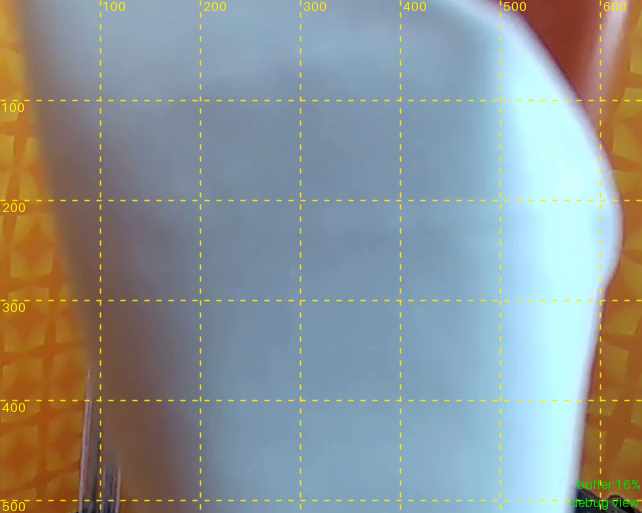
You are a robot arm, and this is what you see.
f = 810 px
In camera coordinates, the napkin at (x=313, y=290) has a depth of 0.043 meters.
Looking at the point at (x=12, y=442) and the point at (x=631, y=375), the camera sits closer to the point at (x=631, y=375).
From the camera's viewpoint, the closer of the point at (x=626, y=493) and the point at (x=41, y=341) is the point at (x=626, y=493).
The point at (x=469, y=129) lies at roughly 0.041 meters from the camera.
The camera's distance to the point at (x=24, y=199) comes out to 0.745 meters.
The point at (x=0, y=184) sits 0.712 meters from the camera.
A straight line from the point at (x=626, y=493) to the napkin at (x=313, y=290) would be 0.707 meters long.
